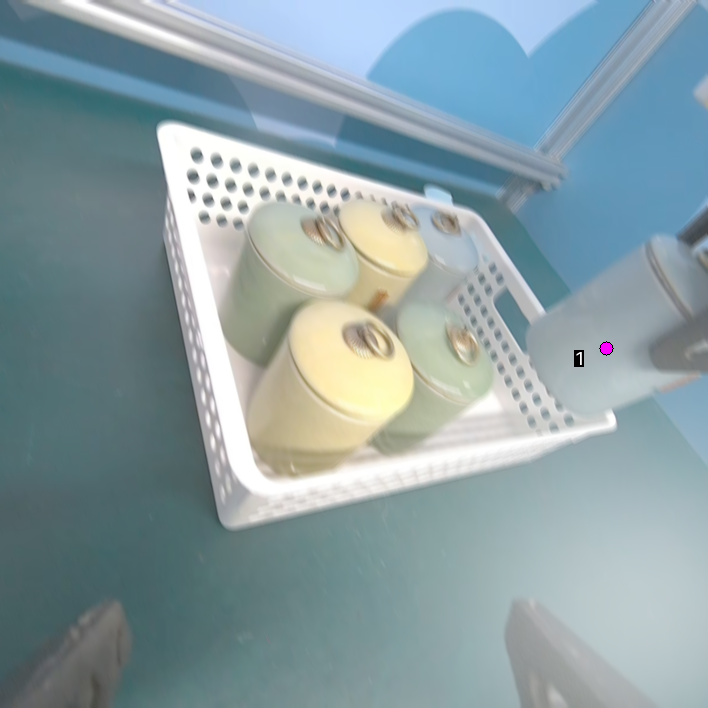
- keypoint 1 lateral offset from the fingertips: 17.0 centimeters right.
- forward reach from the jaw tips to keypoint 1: 15.5 centimeters.
